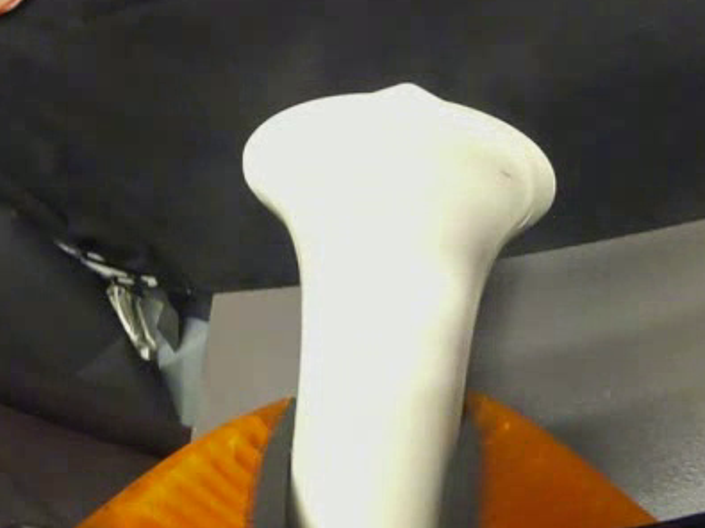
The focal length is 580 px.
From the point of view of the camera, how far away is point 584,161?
0.848 meters

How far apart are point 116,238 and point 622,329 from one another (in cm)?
116.3

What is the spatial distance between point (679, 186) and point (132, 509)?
3.313 ft

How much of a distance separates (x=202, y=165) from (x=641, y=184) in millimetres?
742

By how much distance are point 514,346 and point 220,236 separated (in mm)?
995

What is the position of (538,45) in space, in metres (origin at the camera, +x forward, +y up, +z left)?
(0.675, 0.316, -0.241)

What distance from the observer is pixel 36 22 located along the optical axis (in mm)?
710

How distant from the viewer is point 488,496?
10.1 cm

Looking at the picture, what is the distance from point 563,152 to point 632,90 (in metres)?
0.159

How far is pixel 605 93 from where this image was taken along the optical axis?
0.733m

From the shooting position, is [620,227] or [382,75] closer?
[382,75]

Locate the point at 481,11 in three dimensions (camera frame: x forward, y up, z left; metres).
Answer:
(0.638, 0.349, -0.158)

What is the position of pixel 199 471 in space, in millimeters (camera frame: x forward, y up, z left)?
(113, -51, 32)

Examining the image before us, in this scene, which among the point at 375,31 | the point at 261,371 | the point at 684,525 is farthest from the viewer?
the point at 375,31

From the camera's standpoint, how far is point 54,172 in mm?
1031

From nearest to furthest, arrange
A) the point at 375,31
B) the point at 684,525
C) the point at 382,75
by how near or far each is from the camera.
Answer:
the point at 684,525, the point at 375,31, the point at 382,75

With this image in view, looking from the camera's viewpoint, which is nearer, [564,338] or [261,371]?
[564,338]

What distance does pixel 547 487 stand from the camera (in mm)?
103

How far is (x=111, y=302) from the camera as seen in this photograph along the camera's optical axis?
1.228 meters

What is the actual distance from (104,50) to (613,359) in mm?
823

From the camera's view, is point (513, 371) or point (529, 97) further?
point (529, 97)

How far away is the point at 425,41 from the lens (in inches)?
27.07

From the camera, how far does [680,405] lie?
162 millimetres
